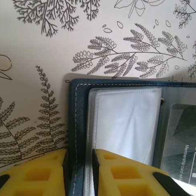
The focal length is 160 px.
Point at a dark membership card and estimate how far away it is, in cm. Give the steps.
Pixel: (186, 143)
Edge pixels: (182, 104), (182, 181)
Apparent size = 181 − 104 = 77 px
Actual size ≈ 5.7 cm
Distance from the camera = focal length × actual size / apparent size = 160 × 5.7 / 77 = 11.8 cm
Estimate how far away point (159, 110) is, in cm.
12.3
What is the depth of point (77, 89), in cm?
8.7
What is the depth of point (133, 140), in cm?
11.3
